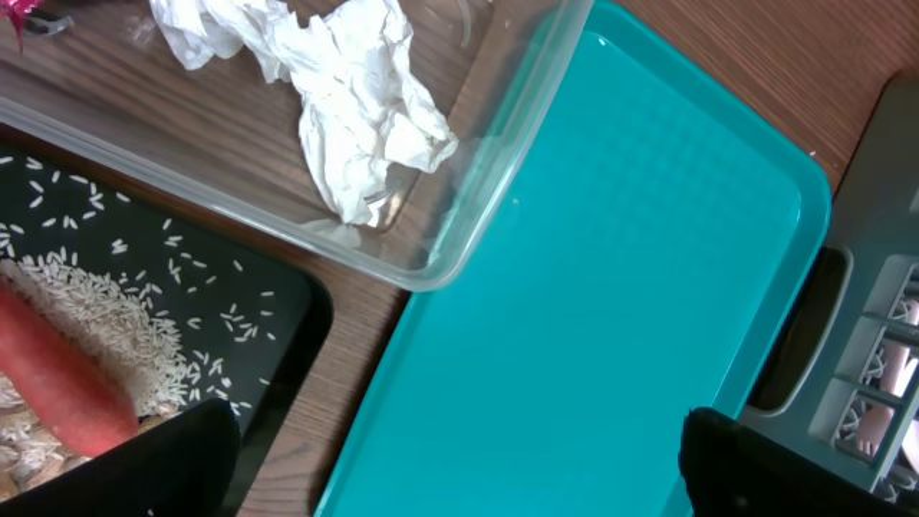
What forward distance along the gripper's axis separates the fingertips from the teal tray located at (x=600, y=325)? 219 mm
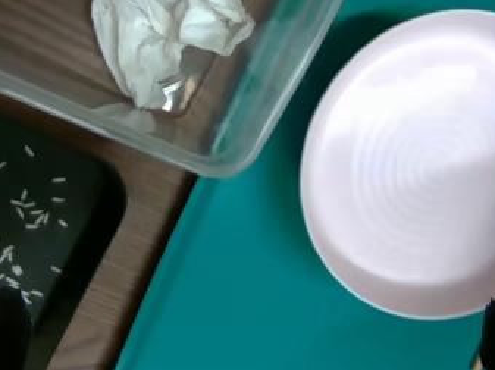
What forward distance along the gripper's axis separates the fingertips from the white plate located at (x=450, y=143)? 220 mm
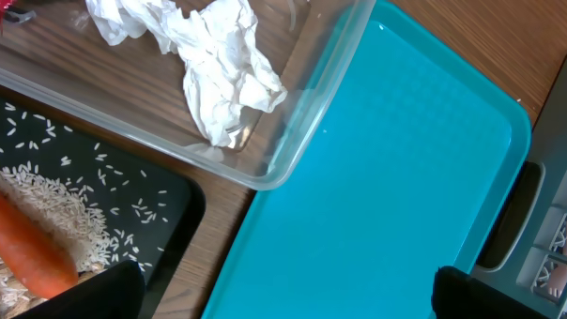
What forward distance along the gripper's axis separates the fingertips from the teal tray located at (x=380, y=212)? 219 mm
